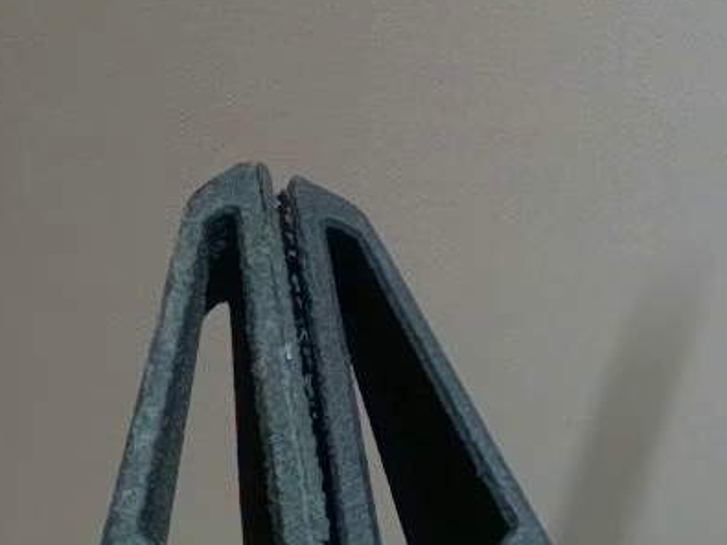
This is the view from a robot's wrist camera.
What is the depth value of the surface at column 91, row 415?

roughly 44.7 cm

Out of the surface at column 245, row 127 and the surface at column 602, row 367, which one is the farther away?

the surface at column 602, row 367

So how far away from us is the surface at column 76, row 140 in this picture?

roughly 37.8 cm

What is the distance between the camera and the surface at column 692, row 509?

roughly 50.7 cm

